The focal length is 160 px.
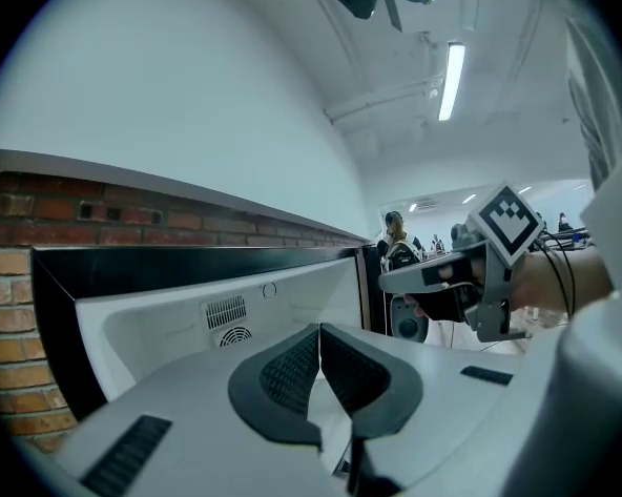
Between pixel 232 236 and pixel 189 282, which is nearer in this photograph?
pixel 189 282

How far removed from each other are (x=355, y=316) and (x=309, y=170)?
83.9 cm

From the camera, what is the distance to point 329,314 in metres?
0.36

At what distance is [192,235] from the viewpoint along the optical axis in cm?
42.0

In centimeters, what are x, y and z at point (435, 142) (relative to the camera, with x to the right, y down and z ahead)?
(234.4, -204.9, 220.3)

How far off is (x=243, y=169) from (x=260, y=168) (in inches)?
3.32

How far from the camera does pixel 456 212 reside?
371.3 cm

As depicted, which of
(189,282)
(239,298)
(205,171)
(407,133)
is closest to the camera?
(189,282)

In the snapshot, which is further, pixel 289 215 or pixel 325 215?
pixel 325 215

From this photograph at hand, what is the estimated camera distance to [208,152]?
35.3 cm

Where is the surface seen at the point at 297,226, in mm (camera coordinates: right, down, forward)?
(-79, -132, 944)

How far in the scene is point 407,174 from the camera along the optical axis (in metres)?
2.54

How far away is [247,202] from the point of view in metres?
0.49

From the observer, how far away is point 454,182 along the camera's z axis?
2152 mm

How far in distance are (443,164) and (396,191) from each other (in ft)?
3.56

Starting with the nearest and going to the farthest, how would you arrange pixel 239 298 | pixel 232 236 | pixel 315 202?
pixel 239 298 → pixel 232 236 → pixel 315 202

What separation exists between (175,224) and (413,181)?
332.7 centimetres

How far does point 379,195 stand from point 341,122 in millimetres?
1626

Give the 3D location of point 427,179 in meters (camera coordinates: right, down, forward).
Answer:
(2.118, -1.292, 2.378)

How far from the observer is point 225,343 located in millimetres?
256

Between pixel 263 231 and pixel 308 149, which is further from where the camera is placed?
pixel 308 149

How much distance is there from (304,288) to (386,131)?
3019 millimetres

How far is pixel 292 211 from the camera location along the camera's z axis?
26.96 inches
